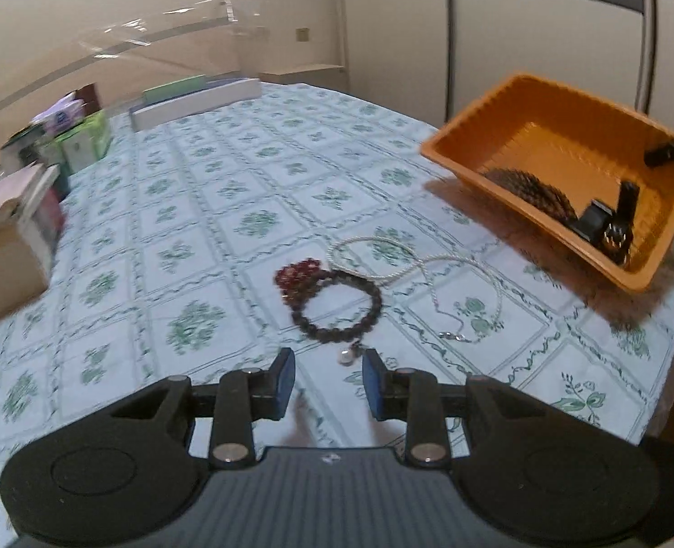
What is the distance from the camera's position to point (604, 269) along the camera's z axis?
18.6cm

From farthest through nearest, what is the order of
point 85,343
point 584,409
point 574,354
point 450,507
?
1. point 85,343
2. point 574,354
3. point 584,409
4. point 450,507

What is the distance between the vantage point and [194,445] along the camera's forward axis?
151 millimetres

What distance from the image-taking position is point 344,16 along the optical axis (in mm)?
1655

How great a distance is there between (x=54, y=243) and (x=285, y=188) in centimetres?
32.5

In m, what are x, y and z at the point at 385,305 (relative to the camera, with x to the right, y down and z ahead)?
(0.034, 0.021, 0.230)

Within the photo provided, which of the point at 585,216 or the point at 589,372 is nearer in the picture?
the point at 589,372

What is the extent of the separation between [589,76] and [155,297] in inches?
52.08

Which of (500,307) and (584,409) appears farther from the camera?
(500,307)

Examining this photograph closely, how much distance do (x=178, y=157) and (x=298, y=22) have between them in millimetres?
1732

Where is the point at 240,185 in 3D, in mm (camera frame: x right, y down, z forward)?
(-117, -108, 393)

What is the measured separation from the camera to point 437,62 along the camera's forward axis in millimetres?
1301

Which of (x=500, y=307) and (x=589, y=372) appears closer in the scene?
(x=589, y=372)

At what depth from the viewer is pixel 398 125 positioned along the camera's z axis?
54.9 centimetres

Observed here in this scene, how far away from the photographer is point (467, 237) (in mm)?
286

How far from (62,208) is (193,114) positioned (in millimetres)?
456

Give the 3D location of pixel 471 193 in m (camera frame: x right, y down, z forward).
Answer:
(0.150, -0.089, 0.348)

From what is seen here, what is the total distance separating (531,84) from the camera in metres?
0.32

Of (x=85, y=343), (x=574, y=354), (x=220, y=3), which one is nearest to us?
(x=574, y=354)

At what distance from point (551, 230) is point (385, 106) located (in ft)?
5.90

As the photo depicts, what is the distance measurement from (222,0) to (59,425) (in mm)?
1982

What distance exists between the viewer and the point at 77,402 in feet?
0.55

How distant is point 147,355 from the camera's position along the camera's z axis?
202 mm
